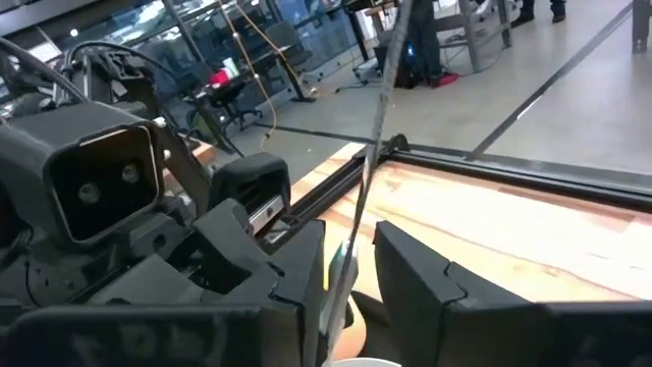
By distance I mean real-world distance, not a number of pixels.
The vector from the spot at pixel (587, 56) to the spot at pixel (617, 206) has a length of 2.93 m.
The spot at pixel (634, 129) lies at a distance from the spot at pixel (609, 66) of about 0.90 m.
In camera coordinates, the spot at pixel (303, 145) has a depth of 3.51 m.
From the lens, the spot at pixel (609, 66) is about 2.34 m away.
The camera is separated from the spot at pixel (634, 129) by 1.74 m.
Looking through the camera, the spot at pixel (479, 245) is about 0.47 m away.
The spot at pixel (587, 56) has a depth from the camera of 2.59 m.
